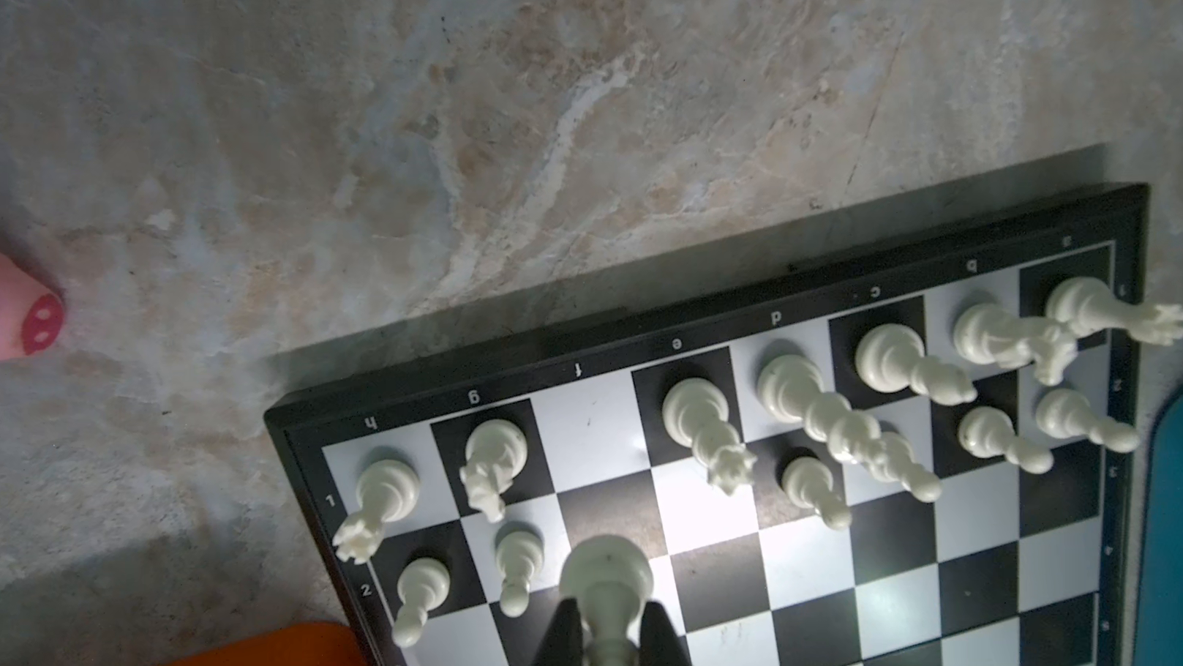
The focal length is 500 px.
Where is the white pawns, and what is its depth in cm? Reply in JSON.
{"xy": [518, 557], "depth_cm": 15.5}
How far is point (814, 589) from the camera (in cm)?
17.7
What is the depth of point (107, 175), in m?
0.14
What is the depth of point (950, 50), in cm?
15.5
